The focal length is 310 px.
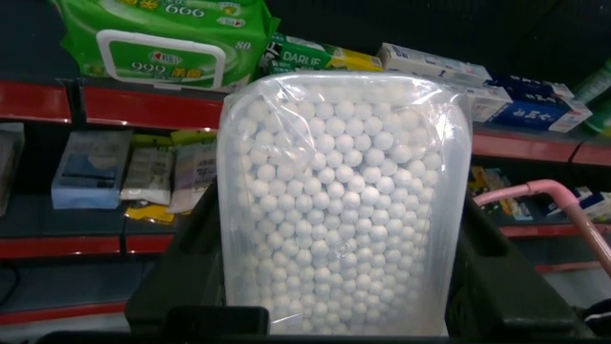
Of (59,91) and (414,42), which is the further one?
(414,42)

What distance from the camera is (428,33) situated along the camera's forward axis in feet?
2.20

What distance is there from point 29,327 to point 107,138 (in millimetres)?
598

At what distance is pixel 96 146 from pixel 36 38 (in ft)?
1.26

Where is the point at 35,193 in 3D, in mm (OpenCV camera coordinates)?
(-537, 42, 648)

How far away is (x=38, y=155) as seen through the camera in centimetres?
68.0

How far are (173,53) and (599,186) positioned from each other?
4.316 feet

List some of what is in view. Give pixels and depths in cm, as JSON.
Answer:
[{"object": "pink cart handle", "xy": [564, 195], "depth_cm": 57.6}]

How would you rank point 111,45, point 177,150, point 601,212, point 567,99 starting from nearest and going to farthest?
point 111,45 < point 567,99 < point 177,150 < point 601,212

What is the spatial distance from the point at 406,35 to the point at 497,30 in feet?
0.74

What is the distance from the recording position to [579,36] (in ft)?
2.49

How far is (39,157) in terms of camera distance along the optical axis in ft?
2.23

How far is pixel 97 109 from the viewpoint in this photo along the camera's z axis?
0.35m

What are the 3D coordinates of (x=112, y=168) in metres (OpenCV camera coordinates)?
(-0.399, -0.009, 0.676)

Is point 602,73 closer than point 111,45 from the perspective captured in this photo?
No

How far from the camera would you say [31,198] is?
639 millimetres

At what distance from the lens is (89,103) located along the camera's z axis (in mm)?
347

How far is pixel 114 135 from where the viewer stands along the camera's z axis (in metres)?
0.73
